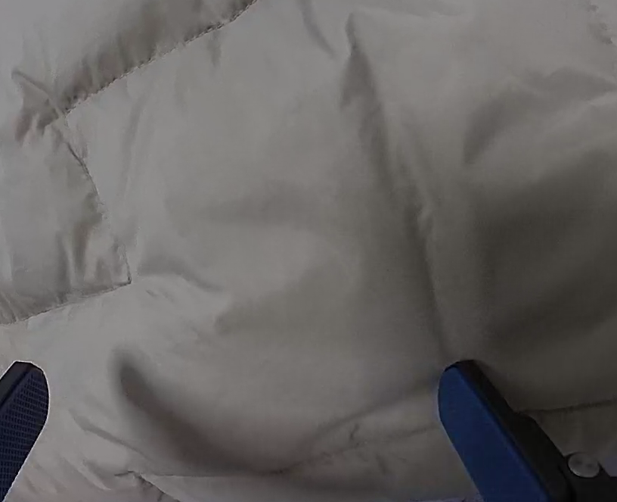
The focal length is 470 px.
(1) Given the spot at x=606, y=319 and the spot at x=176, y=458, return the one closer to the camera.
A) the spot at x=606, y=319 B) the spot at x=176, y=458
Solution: A) the spot at x=606, y=319
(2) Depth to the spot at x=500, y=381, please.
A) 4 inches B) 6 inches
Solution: A) 4 inches
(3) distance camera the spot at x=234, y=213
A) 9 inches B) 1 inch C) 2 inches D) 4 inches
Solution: D) 4 inches
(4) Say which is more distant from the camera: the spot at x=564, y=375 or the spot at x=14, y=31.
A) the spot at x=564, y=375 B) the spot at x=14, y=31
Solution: B) the spot at x=14, y=31
